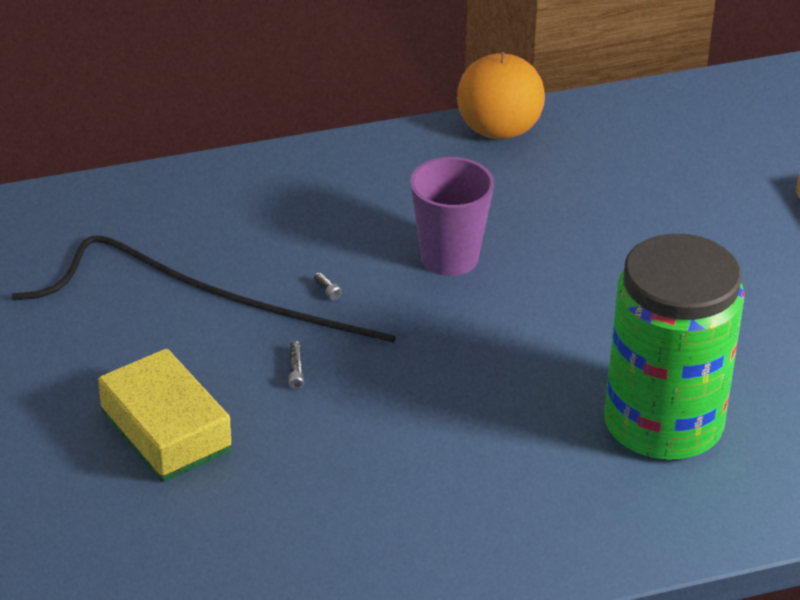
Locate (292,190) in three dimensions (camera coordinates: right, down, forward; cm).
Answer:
(-9.1, -9.3, 180.8)

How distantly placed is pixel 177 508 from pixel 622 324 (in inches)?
13.50

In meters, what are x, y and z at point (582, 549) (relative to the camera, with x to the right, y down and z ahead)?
(0.128, 0.175, 1.494)

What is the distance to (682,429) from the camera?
60.50 inches

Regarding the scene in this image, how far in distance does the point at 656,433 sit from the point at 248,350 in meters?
0.327

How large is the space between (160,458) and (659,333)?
36.6 cm

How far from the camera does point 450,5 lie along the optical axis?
3.787 meters

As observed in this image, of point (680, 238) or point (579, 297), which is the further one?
point (579, 297)

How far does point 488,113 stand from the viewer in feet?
5.992

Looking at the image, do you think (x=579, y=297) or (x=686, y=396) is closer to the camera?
(x=686, y=396)

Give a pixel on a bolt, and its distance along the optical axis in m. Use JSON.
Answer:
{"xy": [328, 287], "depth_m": 1.692}

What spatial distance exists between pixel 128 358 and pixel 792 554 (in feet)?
1.720

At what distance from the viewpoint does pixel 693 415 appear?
153.0 cm

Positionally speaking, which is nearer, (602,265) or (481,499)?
(481,499)

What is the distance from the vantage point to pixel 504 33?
3265mm

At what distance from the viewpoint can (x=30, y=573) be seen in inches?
57.86

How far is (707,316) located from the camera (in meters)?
1.475

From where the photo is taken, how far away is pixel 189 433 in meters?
1.527

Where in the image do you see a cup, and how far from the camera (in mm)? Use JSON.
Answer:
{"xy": [451, 212], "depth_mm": 1670}
